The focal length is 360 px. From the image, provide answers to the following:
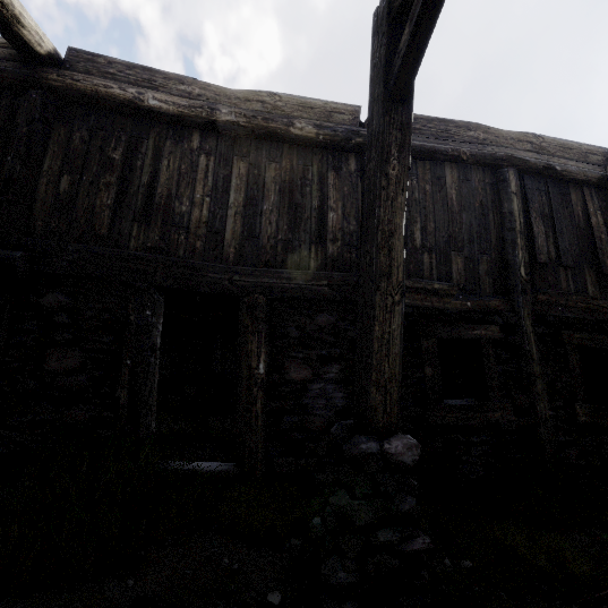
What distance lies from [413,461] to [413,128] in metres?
5.40

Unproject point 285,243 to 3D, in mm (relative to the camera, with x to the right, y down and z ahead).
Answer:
(-259, -844, 5252)

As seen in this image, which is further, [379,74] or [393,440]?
[379,74]

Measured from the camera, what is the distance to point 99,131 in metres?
5.18

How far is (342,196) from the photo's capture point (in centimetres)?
557

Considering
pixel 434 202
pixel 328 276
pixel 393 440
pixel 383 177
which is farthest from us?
pixel 434 202

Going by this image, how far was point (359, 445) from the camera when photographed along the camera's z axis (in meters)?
2.60

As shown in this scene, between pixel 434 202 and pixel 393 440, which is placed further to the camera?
pixel 434 202

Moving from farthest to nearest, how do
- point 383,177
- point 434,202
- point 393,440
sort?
point 434,202 → point 383,177 → point 393,440

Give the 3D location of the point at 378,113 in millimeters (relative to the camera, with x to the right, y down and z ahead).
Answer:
(604, -1524, 2992)

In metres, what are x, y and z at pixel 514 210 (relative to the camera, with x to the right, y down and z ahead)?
(3.42, -1.51, 5.89)

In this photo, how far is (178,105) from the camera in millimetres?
5377

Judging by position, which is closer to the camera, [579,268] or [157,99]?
[157,99]

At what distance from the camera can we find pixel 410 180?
5860 millimetres

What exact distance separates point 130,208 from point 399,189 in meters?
3.73

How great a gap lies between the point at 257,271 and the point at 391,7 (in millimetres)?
3096

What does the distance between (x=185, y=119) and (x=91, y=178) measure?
61.2 inches

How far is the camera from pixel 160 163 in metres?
5.25

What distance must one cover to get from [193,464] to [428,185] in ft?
17.7

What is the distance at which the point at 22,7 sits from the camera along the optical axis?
451 centimetres

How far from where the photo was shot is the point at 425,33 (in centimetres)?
266

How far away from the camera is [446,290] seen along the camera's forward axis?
545cm

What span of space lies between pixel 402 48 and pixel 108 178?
158 inches
